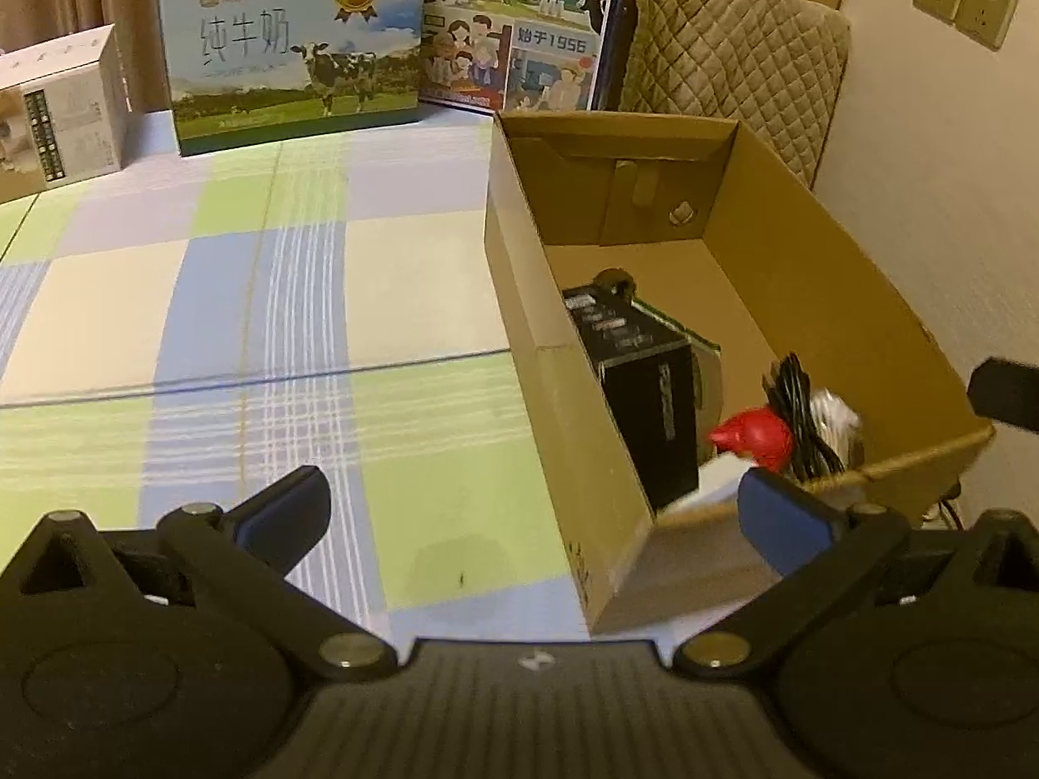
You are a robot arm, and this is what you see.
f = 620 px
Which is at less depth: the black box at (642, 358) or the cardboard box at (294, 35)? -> The black box.
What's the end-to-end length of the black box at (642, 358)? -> Around 107 mm.
